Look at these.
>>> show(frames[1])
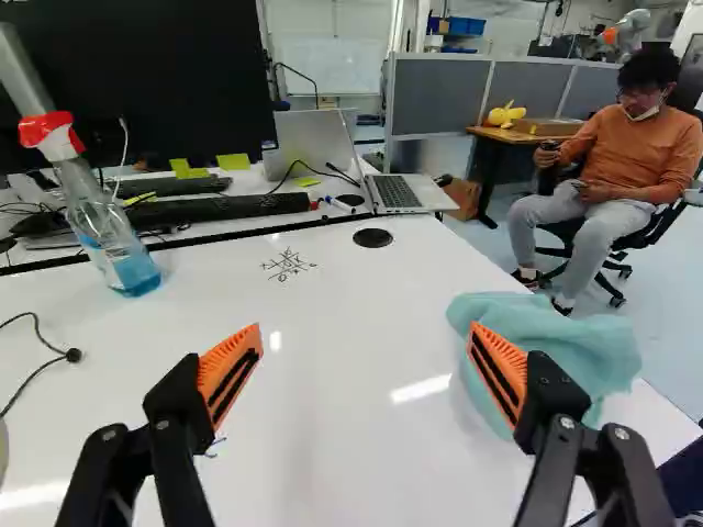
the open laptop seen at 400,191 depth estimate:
30.5 in
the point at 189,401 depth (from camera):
4.4 in
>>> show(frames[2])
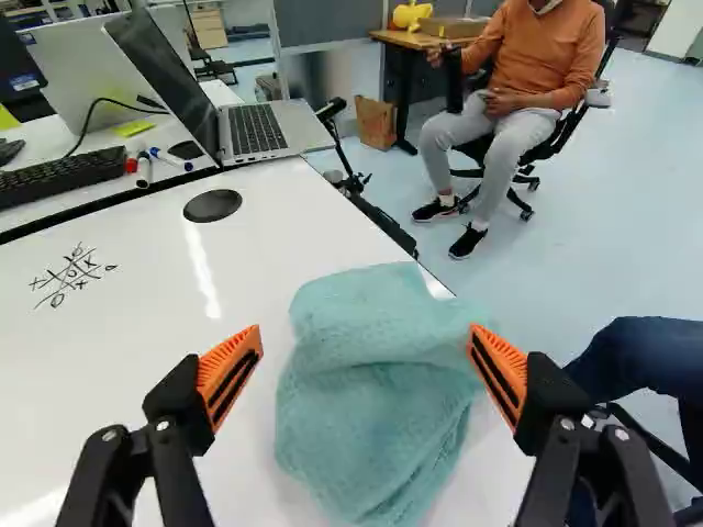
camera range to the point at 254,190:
17.6 in
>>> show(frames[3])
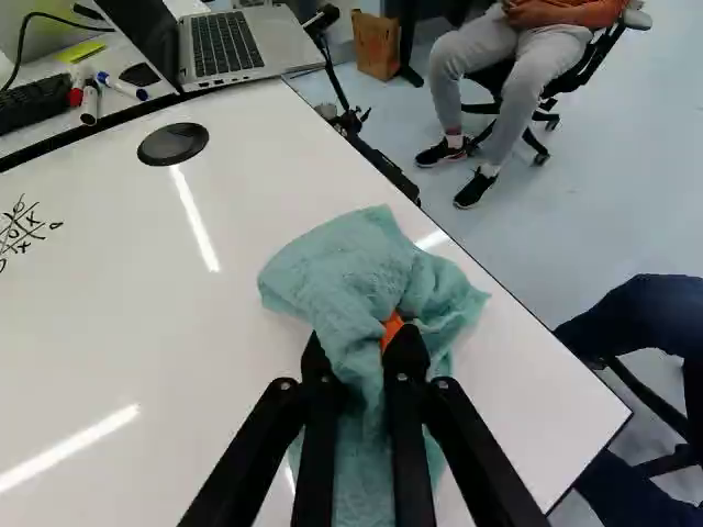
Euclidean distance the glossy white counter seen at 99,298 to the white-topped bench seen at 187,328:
3.6 in
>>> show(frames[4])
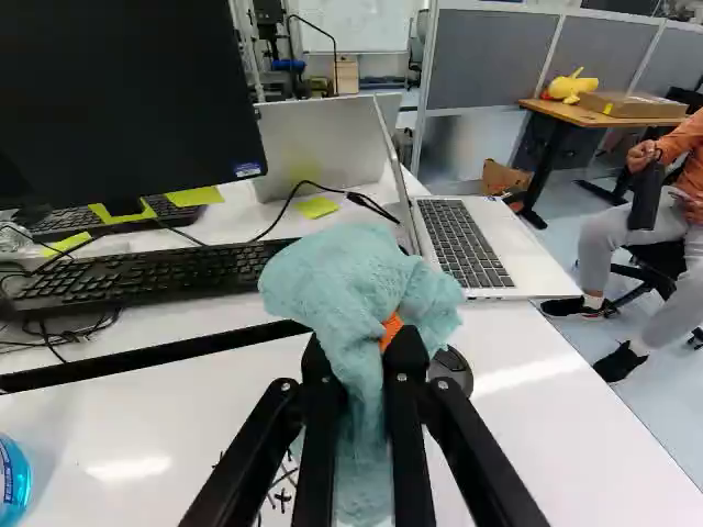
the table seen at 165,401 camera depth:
11.3 in
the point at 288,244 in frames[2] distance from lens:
14.2 in
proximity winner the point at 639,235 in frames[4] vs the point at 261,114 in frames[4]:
the point at 261,114 in frames[4]
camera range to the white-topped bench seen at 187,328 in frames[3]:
8.3 in
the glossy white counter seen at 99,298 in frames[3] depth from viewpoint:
8.9 in
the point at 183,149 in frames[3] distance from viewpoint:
12.9 in
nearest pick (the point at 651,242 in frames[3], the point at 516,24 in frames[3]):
the point at 516,24 in frames[3]
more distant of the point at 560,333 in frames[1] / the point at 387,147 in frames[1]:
the point at 387,147 in frames[1]
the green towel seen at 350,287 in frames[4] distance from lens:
4.5 in
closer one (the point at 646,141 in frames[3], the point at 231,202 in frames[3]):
the point at 231,202 in frames[3]
